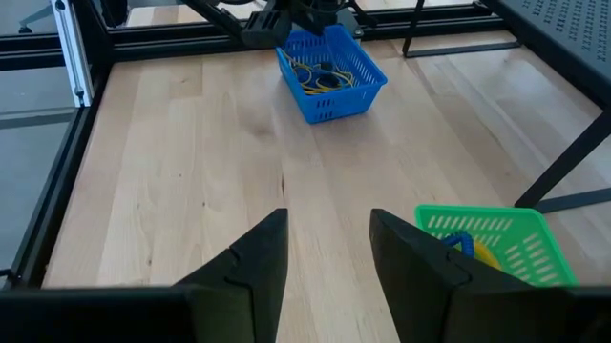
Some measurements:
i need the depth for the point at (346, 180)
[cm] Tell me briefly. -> Depth: 36.2 cm.
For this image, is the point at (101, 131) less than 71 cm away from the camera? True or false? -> true
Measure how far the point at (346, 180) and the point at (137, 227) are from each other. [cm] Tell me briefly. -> Close to 22.9 cm.
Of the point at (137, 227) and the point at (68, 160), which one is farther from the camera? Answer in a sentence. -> That would be the point at (68, 160).
